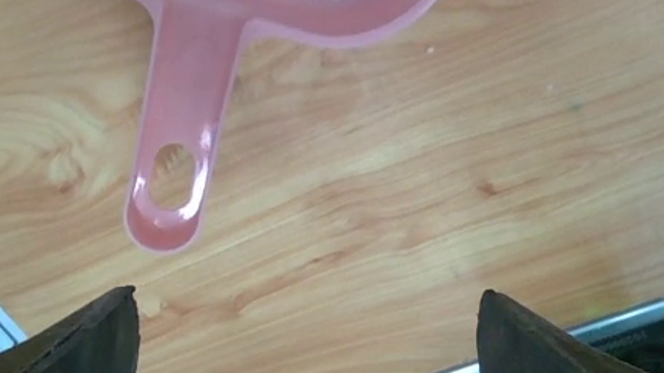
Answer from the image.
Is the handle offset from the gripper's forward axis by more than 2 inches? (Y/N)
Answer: N.
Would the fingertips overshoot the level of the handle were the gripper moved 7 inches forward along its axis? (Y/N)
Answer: Y.
